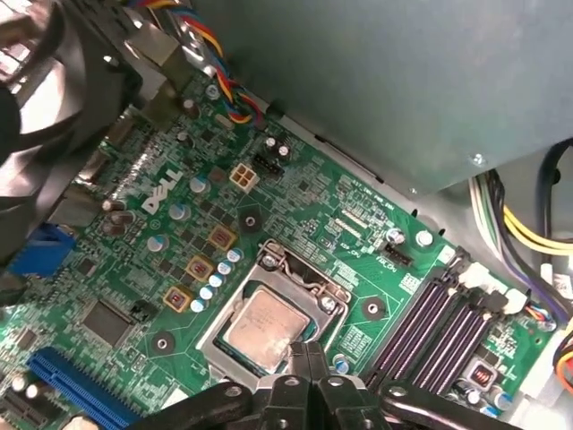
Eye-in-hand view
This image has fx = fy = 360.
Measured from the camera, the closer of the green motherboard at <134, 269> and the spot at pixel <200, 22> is the spot at pixel <200, 22>.
